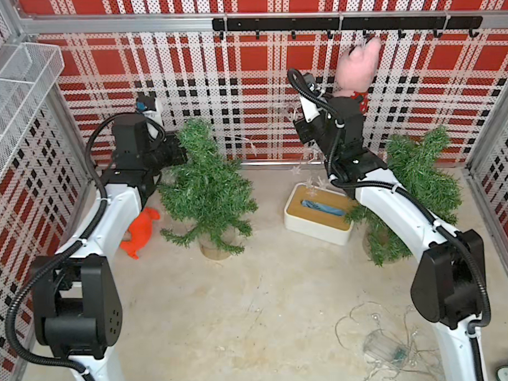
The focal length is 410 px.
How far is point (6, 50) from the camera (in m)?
0.875
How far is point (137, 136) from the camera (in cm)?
71.8
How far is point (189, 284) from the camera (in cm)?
98.8
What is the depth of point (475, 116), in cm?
115.1
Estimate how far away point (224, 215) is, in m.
0.869
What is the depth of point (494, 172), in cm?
118.5
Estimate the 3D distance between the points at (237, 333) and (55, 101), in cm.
75.1
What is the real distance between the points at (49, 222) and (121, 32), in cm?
51.8
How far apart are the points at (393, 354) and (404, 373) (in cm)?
4.2
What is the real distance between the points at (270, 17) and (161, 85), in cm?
33.7
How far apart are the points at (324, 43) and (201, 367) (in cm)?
79.8
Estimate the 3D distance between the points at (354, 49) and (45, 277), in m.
0.759
